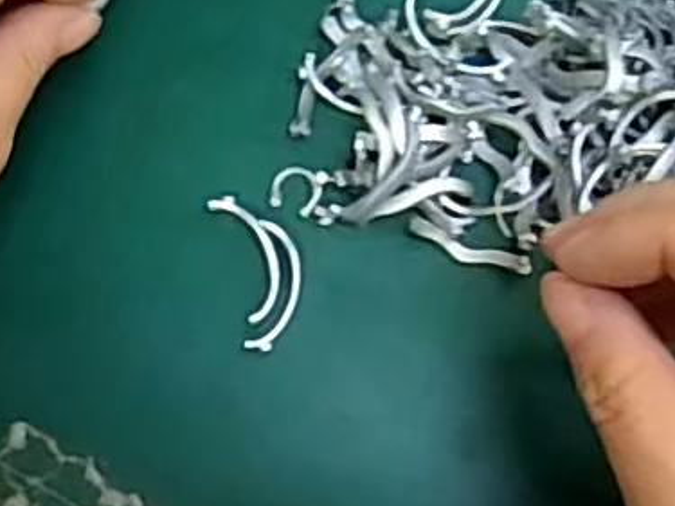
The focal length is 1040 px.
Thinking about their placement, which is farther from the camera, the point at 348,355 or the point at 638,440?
the point at 348,355

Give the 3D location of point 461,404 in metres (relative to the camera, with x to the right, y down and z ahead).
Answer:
(0.032, 0.039, 0.274)

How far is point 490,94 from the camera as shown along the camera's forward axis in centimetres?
28.6

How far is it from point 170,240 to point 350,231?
0.049 meters

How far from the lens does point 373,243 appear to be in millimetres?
281

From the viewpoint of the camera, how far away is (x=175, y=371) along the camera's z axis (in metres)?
0.275

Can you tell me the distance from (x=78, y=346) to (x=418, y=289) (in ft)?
0.300

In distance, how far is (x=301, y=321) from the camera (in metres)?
0.276

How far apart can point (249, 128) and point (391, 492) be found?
0.105 meters

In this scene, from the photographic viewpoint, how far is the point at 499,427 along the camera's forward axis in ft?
0.897

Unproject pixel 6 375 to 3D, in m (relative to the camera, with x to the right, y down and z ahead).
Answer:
(-0.087, 0.032, 0.272)

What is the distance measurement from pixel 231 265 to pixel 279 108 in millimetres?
47

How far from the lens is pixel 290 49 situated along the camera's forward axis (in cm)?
29.6

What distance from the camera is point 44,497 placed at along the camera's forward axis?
0.268 metres

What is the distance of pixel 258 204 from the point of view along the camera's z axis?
0.929ft

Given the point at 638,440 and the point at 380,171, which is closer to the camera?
the point at 638,440

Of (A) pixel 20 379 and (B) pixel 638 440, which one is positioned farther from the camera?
(A) pixel 20 379

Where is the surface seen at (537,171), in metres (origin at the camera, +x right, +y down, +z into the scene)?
(0.055, -0.022, 0.285)

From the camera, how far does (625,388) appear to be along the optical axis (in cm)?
20.7

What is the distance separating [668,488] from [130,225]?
0.500ft

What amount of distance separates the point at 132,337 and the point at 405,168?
85 millimetres
